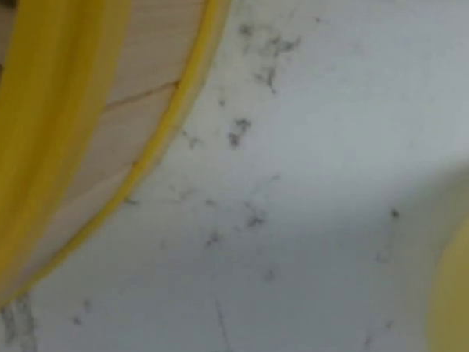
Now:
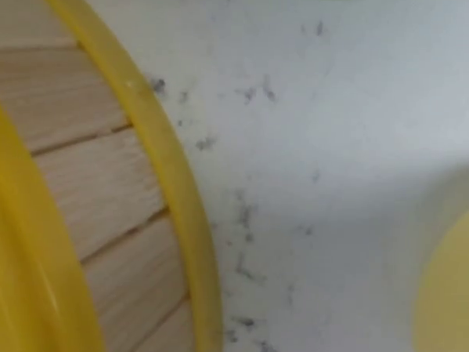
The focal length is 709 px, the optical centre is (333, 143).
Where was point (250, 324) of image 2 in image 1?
out of view
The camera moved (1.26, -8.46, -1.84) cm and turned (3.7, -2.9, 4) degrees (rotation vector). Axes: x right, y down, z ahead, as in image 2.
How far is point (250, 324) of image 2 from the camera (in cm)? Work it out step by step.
In image 1: out of view, so can't triangulate
Depth by eye: about 15.8 cm
